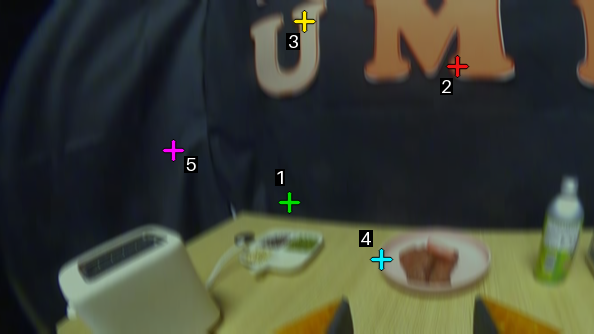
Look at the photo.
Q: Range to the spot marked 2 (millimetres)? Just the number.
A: 565
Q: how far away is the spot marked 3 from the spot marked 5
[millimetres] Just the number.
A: 710
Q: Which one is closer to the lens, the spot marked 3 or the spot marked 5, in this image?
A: spot marked 3
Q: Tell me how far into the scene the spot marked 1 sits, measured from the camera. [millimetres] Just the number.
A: 1044
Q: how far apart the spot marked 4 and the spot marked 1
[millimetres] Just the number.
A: 583
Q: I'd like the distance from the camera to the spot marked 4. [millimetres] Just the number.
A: 490
